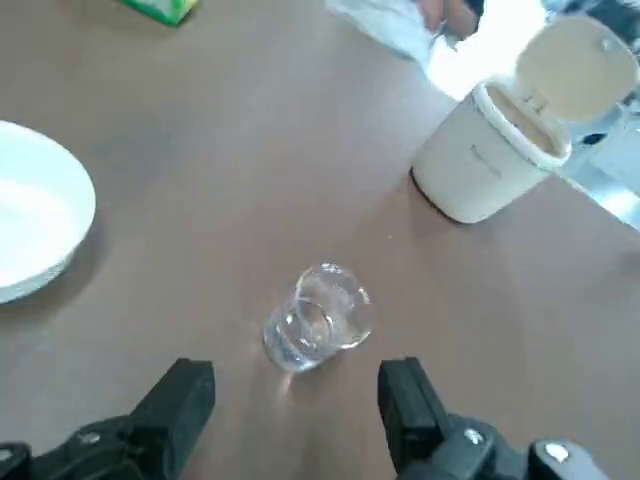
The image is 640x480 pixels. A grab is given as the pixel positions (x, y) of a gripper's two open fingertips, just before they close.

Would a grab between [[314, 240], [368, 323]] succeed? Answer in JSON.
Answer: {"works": false, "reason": "slips"}

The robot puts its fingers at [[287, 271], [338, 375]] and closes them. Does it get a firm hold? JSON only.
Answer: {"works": true}

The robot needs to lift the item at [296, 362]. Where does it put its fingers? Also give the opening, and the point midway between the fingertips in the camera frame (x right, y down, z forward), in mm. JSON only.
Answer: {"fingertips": [[291, 277], [337, 371]], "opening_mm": 83, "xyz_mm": [-7, 63, 308]}

